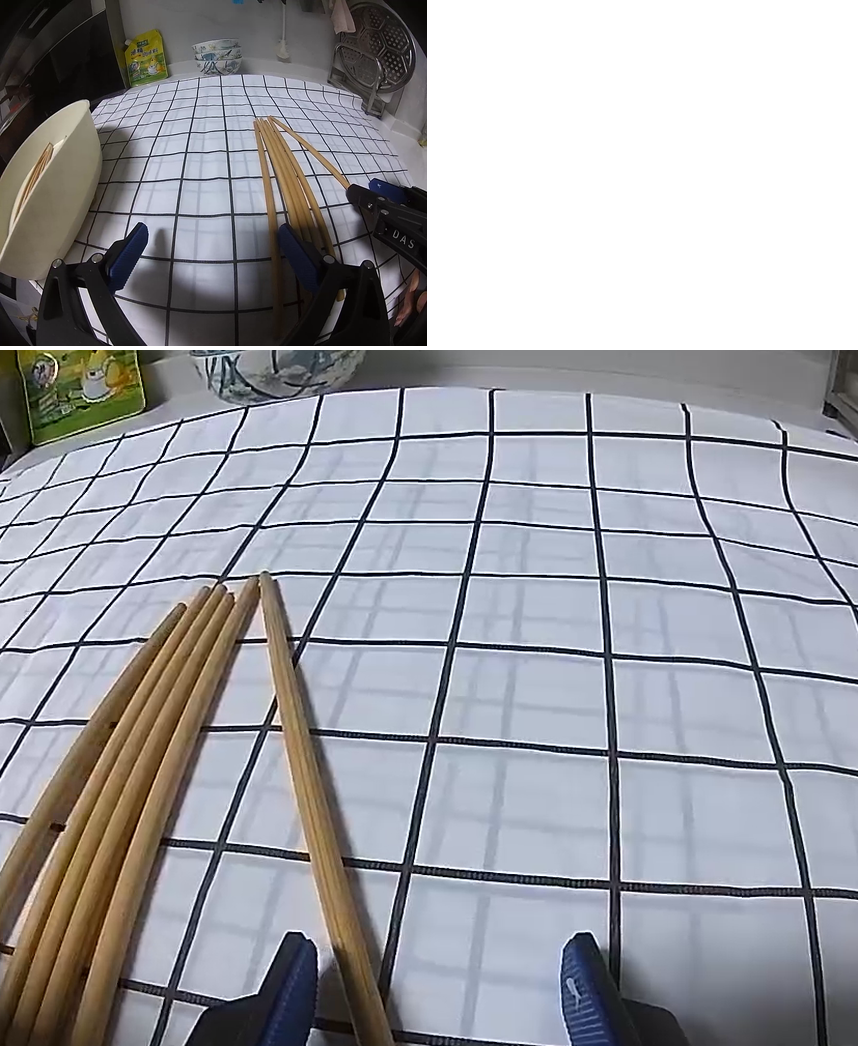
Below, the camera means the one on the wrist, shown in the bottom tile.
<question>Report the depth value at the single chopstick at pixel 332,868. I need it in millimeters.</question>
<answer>138 mm</answer>
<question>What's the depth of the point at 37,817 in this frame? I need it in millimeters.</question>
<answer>154 mm</answer>
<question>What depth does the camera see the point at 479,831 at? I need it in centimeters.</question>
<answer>14.4 cm</answer>
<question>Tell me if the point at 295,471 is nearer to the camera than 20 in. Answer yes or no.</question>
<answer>yes</answer>
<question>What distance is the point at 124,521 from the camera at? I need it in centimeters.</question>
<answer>28.8 cm</answer>
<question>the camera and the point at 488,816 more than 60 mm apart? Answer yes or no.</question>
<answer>yes</answer>
